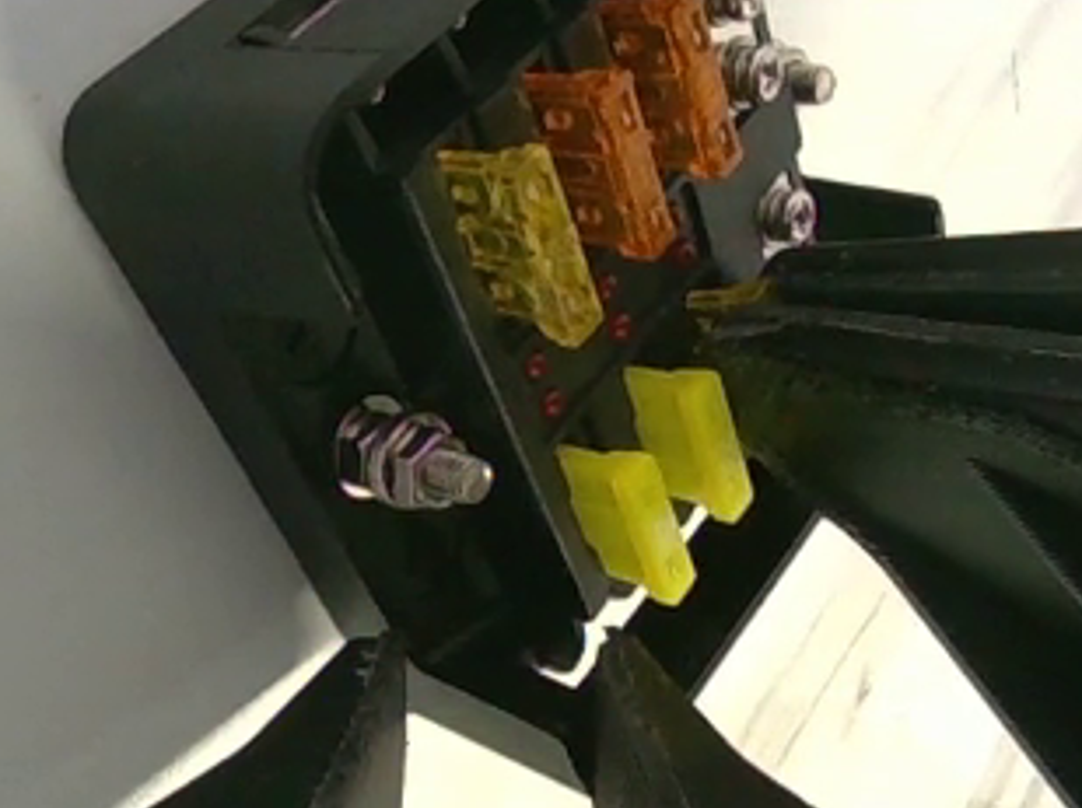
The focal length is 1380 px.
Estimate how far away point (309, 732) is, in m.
0.111
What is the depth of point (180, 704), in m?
0.145
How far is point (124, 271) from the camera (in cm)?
12.6
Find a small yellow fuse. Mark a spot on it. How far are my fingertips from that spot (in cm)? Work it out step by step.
Where the fingertips would meet: pixel (441, 650), depth ≈ 15.0 cm
Small yellow fuse: pixel (688, 435), depth ≈ 14.3 cm
Ahead = object depth − fingertip depth = 14.3 − 15.0 = -0.7 cm
Right of the fingertips ≈ 2.6 cm
Down from the fingertips ≈ -2.3 cm
Straight-line distance = √(ahead² + right² + down²) = √((-0.7)² + 2.6² + (-2.3)²) = 3.5 cm
